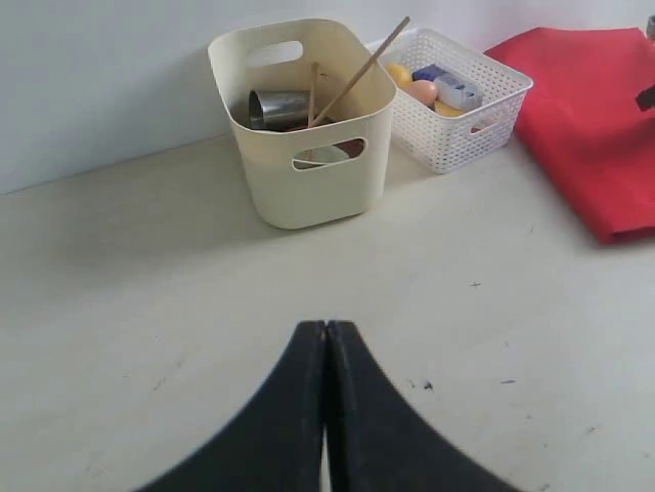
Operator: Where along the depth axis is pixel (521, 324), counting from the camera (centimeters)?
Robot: 47.8 centimetres
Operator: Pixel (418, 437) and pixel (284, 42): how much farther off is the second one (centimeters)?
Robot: 59.7 centimetres
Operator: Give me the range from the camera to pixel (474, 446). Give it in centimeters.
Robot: 40.1 centimetres
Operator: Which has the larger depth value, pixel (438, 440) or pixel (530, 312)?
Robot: Pixel (530, 312)
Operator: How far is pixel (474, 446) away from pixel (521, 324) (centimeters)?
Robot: 13.1 centimetres
